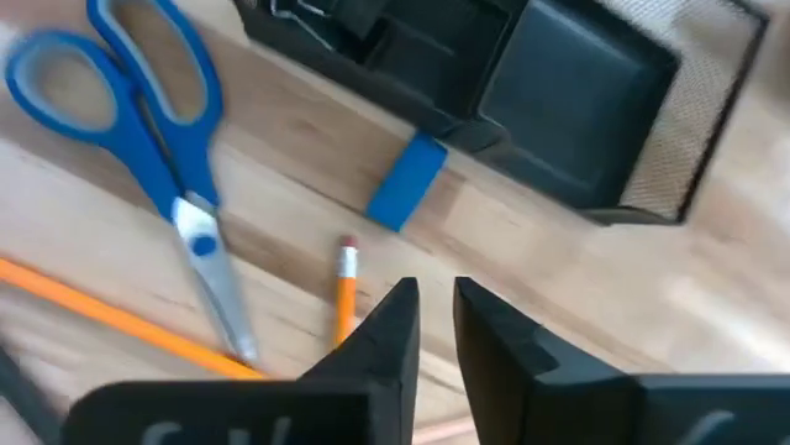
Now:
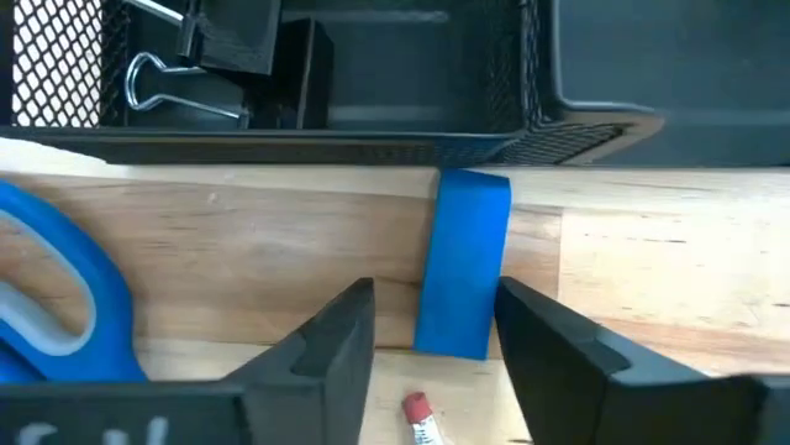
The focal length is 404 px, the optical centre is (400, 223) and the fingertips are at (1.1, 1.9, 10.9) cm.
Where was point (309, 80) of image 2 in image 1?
[376, 51]
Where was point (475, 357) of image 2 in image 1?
[395, 230]
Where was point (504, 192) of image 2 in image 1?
[442, 156]
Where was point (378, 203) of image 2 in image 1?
[378, 131]
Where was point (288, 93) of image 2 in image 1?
[362, 51]
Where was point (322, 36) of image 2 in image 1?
[392, 32]
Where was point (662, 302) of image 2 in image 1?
[494, 249]
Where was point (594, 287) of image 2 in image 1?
[465, 225]
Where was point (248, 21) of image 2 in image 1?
[365, 8]
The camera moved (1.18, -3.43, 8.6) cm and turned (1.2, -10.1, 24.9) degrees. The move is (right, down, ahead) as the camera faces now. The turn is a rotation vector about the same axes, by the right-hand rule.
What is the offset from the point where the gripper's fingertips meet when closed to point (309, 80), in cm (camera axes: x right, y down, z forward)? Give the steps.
Same point in image 1: (376, 51)
Lens distortion: small
Corrected for the turn = (376, 51) rotated by (-1.2, 10.1, -24.9) degrees = (378, 73)
Shift in x = 378 - 309 = 69 px
Pixels from centre = 378 - 400 = -22 px
Depth = (focal length * move right - pixels from centre * move ahead) / shift = (404 * 1.18 - (-22) * 8.6) / 69 = (476.72 - (-189.2)) / 69 = 665.92 / 69 = 9.7 cm
Right of the camera = (x - centre x) * depth / focal length = (309 - 400) * 9.7 / 404 = -2.2 cm
Down from the camera = (y - centre y) * depth / focal length = (80 - 223) * 9.7 / 404 = -3.4 cm
Offset = (right, down, depth) - fingertips = (-2.2, -3.4, 9.7) - (1.1, 1.9, 10.9) = (-3.3, -5.3, -1.2) cm
Would closing now pinch that exact spot? no
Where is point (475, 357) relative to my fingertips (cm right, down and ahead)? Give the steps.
Same point in image 1: (395, 230)
Lens distortion: small
Corrected for the turn = (395, 230) rotated by (-1.2, 10.1, -24.9) degrees = (470, 224)
Shift in y = 224 - 357 = -133 px
Pixels from centre = 224 - 223 = 1 px
Depth = (focal length * move down - pixels from centre * move ahead) / shift = (404 * (-3.43) - 1 * 8.6) / (-133) = (-1385.72 - 8.6) / (-133) = -1394.32 / (-133) = 10.5 cm
Right of the camera = (x - centre x) * depth / focal length = (475 - 400) * 10.5 / 404 = 1.9 cm
Down from the camera = (y - centre y) * depth / focal length = (357 - 223) * 10.5 / 404 = 3.5 cm
Offset = (right, down, depth) - fingertips = (1.9, 3.5, 10.5) - (1.1, 1.9, 10.9) = (0.8, 1.6, -0.4) cm
Would closing now pinch that exact spot? maybe
